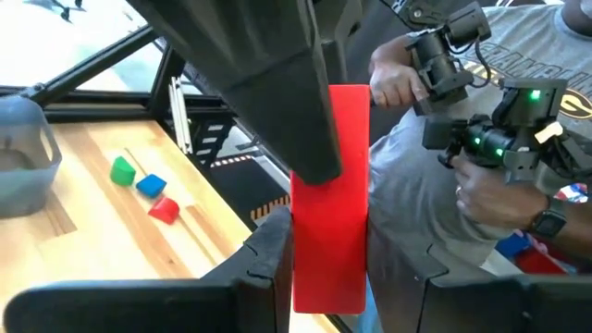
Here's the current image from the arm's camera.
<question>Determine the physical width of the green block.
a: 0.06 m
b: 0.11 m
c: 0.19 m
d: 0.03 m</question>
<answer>d: 0.03 m</answer>
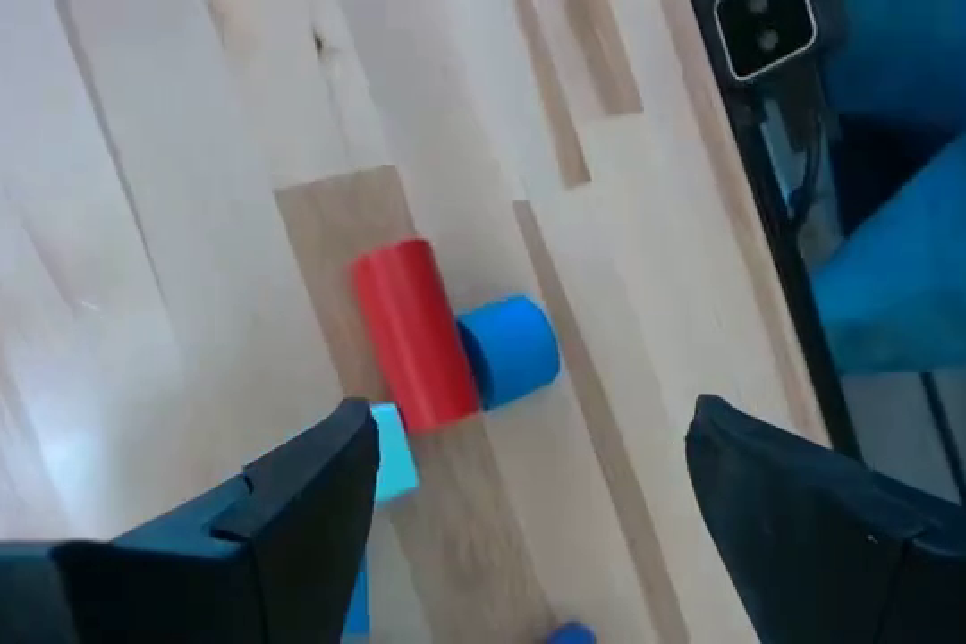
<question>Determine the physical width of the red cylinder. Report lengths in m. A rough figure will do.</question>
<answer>0.03 m</answer>
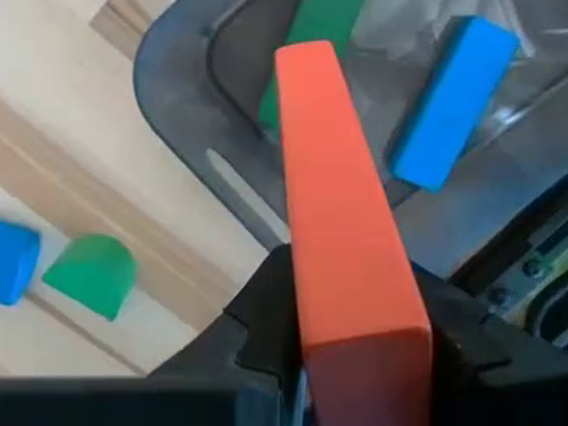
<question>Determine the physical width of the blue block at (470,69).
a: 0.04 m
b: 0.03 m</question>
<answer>b: 0.03 m</answer>
